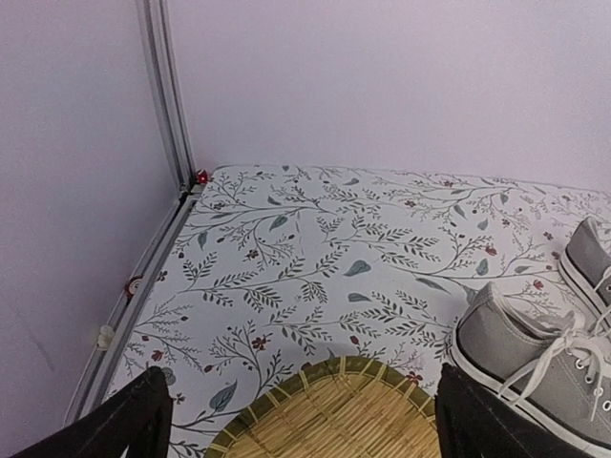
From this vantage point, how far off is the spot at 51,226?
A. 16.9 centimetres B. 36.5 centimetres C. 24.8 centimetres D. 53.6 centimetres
C. 24.8 centimetres
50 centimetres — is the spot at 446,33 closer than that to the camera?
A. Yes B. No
A. Yes
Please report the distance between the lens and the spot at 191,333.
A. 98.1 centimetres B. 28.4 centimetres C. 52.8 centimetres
B. 28.4 centimetres
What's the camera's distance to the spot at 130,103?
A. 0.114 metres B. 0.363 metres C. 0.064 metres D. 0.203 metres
B. 0.363 metres
